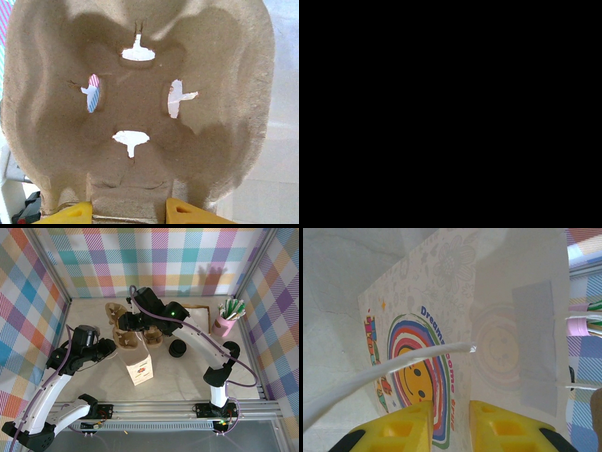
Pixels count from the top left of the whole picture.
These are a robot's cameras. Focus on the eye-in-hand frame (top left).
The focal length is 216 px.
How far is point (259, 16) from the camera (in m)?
0.076
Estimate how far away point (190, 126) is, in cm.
10.8
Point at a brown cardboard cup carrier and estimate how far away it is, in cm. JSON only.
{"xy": [138, 98], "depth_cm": 12.1}
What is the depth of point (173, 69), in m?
0.116
